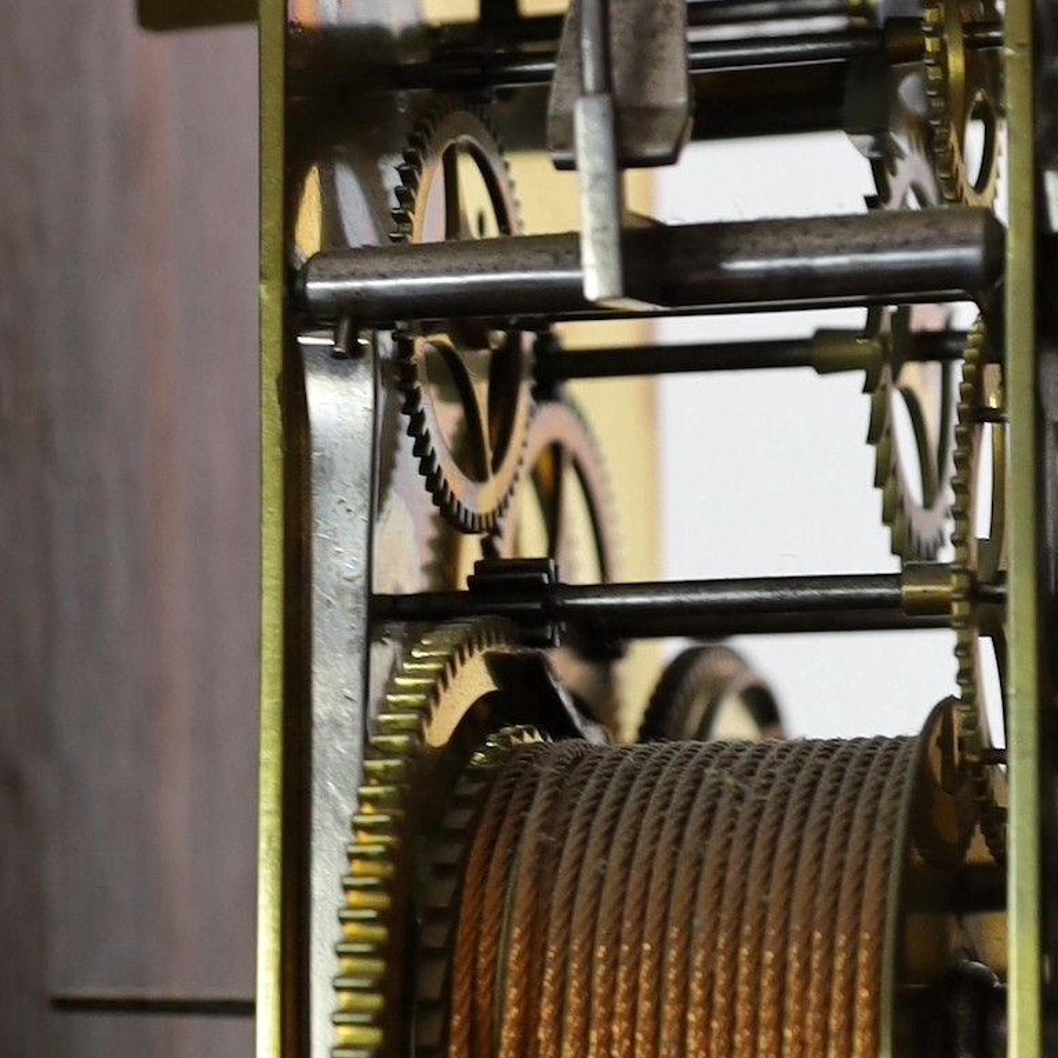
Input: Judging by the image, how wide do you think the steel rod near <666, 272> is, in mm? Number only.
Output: 7
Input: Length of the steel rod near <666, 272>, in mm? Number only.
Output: 57
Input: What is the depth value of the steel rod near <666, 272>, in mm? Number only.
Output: 445
